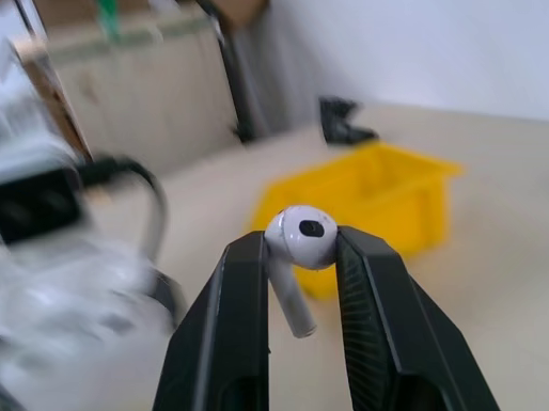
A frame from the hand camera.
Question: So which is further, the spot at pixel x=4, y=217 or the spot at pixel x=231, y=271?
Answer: I think the spot at pixel x=4, y=217.

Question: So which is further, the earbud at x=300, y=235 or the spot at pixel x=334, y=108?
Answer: I think the spot at pixel x=334, y=108.

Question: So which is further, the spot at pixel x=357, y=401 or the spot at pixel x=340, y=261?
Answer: I think the spot at pixel x=340, y=261.

